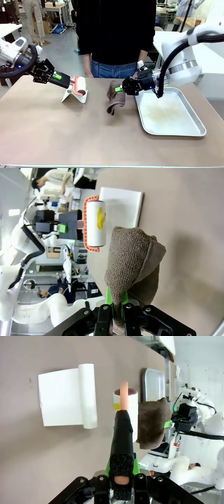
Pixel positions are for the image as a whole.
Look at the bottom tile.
Depth of the spot at pixel 90,360 from the viewer (centimetres)? 30.2cm
How much more distant from the viewpoint is the spot at pixel 203,387 than the lint roller near 124,411 (centimetres)? 237.6cm
Is the distance from the camera to the spot at pixel 212,383 smaller than the distance from the camera to the spot at pixel 23,441? (yes/no) no
Relative to the camera, is the spot at pixel 3,423 farther off than the spot at pixel 215,392? (yes/no) no
Find the depth of the spot at pixel 10,363. [centimetres] 15.5cm
How far is the lint roller near 124,411 from the spot at pixel 212,383 (centimetres)? 343.8cm
